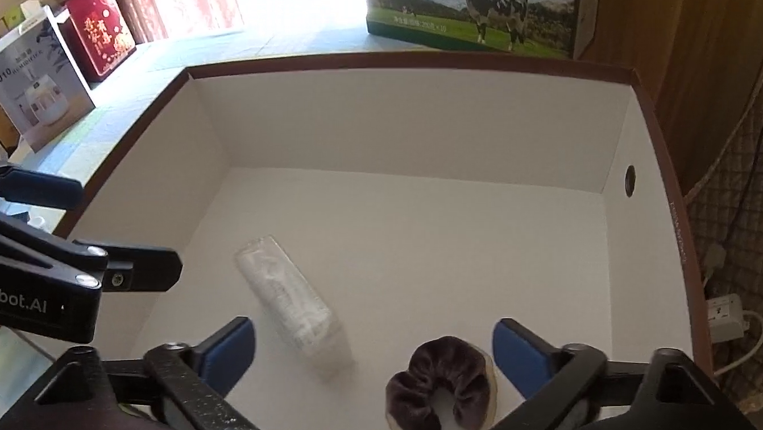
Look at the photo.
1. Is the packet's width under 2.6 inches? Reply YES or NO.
YES
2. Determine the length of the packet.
Around 4 inches
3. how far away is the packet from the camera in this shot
Around 9 inches
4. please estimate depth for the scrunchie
Around 9 inches
